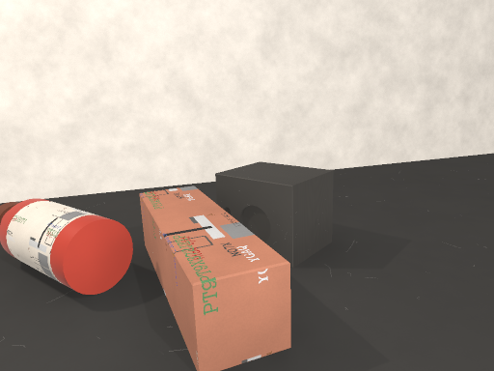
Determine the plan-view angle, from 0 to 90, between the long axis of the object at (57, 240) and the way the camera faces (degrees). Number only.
52
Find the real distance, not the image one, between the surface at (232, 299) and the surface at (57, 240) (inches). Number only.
5
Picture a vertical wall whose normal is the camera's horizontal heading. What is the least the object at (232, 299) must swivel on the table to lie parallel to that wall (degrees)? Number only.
67
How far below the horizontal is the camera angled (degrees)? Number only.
14
